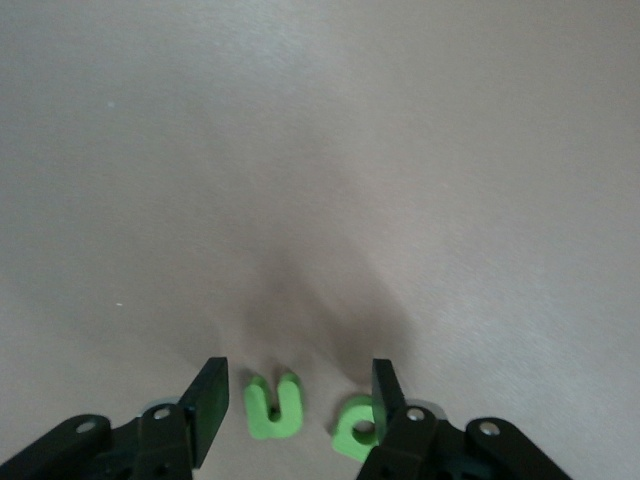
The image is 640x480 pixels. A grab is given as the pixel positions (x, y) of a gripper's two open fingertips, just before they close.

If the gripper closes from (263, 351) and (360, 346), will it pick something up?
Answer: No

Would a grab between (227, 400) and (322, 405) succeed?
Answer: Yes

